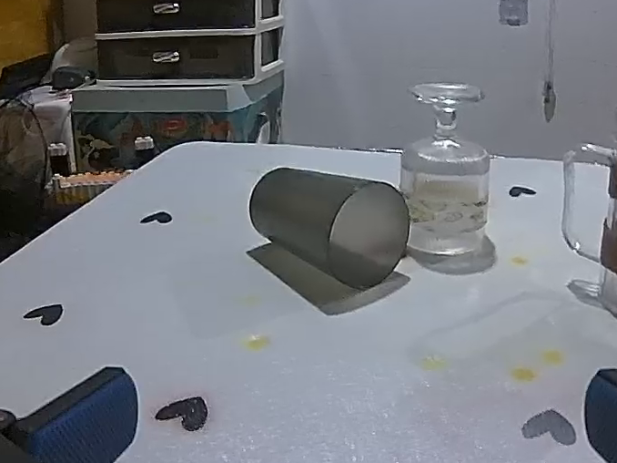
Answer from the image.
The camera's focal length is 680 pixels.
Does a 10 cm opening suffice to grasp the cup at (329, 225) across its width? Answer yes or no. yes
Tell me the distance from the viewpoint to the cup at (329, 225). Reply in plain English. The cup at (329, 225) is at a depth of 44.1 cm.
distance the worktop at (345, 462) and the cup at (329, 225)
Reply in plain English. The estimated distance from the cup at (329, 225) to the worktop at (345, 462) is 17.4 cm.
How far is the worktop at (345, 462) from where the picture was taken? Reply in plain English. The estimated depth of the worktop at (345, 462) from the camera is 30.8 cm.
